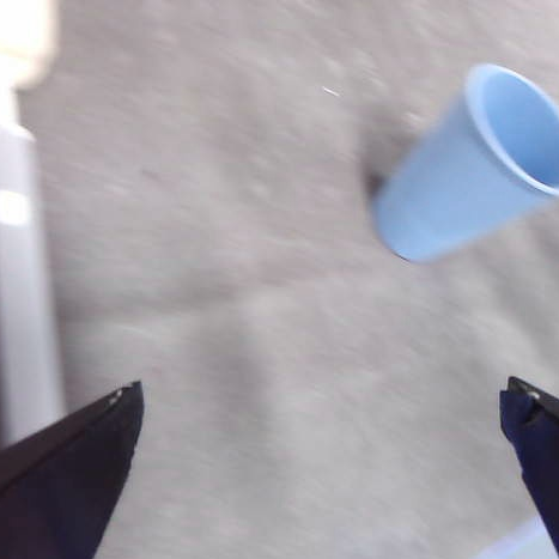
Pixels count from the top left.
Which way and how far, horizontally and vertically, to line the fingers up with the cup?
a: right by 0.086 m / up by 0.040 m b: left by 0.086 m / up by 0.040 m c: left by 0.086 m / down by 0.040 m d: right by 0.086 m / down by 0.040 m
a

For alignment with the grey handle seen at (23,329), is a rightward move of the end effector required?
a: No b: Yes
a

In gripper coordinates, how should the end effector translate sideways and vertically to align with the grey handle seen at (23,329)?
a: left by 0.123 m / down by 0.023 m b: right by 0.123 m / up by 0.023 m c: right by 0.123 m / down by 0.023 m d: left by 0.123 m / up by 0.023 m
a

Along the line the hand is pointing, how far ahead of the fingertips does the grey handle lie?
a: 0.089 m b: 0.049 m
a

